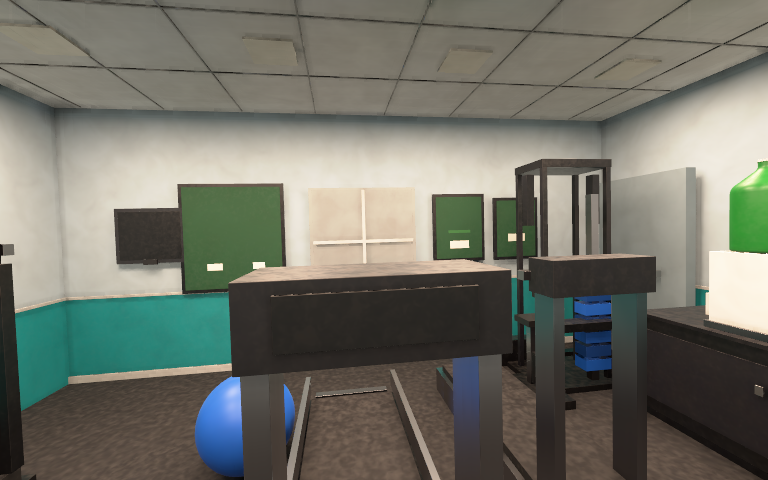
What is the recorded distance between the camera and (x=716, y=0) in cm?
213.7

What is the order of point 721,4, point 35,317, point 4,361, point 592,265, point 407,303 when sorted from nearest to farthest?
point 407,303 < point 592,265 < point 4,361 < point 721,4 < point 35,317

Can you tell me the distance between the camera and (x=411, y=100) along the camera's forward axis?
3.66 meters

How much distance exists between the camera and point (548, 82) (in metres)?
3.29

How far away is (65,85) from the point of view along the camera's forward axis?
308.4 cm

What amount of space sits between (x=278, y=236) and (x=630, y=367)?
3.46 m

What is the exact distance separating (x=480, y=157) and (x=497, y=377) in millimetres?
3957

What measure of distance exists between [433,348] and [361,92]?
10.721 ft

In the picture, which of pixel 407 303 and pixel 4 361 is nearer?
pixel 407 303

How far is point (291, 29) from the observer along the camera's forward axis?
7.623ft

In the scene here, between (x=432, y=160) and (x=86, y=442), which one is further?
(x=432, y=160)

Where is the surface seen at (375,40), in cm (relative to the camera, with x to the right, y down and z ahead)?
(-6.5, -153.1, 248.5)

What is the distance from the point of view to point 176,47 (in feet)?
8.23

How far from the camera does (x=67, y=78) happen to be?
295.0 centimetres

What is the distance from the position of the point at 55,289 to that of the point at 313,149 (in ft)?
10.58

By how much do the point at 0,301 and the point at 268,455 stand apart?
2394 mm

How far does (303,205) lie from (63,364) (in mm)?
3164

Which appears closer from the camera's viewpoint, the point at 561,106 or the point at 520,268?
the point at 520,268

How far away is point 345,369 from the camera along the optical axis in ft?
12.64

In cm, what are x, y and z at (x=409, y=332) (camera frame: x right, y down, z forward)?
(5.4, 19.7, 68.9)

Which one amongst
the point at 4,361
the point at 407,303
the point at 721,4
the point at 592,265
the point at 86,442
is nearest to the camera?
the point at 407,303

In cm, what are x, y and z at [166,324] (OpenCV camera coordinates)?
(-255.5, 99.3, 380.6)

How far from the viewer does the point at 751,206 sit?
211.0 cm
